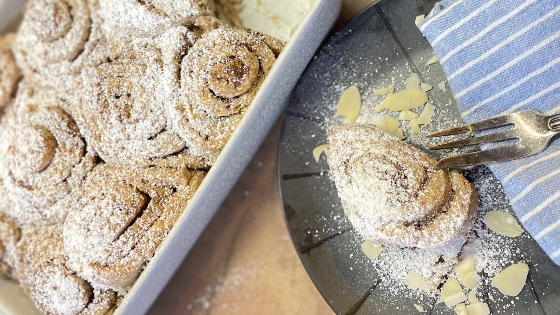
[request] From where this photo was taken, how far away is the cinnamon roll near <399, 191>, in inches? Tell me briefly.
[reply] 11.6 in.
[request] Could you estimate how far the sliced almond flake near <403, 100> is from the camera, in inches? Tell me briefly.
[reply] About 12.7 in from the camera.
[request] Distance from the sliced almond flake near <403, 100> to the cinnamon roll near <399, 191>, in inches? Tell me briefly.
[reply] Roughly 1.9 in.
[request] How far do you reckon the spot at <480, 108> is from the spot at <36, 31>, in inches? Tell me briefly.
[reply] About 8.7 in, straight-line.
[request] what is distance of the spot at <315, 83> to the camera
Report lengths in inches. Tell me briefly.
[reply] Roughly 13.1 in from the viewpoint.
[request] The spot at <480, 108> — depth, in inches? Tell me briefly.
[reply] Roughly 12.0 in from the viewpoint.
